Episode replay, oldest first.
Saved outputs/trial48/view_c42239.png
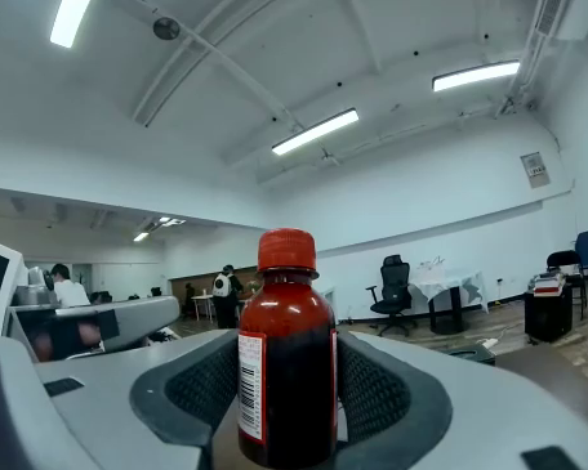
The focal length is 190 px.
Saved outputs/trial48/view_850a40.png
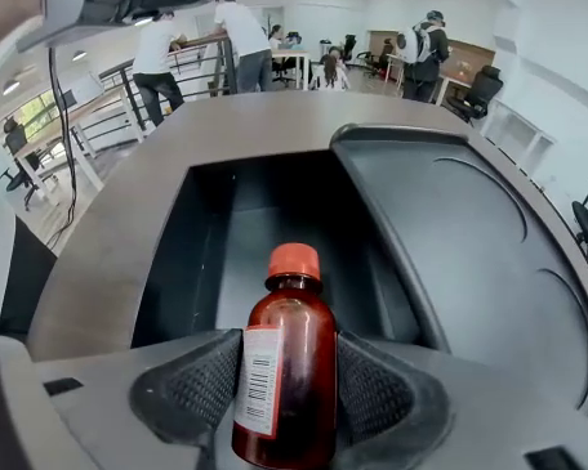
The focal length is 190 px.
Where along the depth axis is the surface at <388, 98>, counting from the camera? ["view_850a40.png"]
approximately 0.48 meters

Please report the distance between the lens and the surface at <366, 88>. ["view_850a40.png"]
approximately 3.59 meters

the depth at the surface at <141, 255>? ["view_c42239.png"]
approximately 6.11 meters

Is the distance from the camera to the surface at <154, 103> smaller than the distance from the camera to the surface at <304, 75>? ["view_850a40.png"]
yep

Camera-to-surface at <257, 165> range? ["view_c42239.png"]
approximately 4.00 meters

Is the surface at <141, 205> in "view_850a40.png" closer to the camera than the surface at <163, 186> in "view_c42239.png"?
yep

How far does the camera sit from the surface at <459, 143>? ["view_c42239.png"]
approximately 2.68 meters

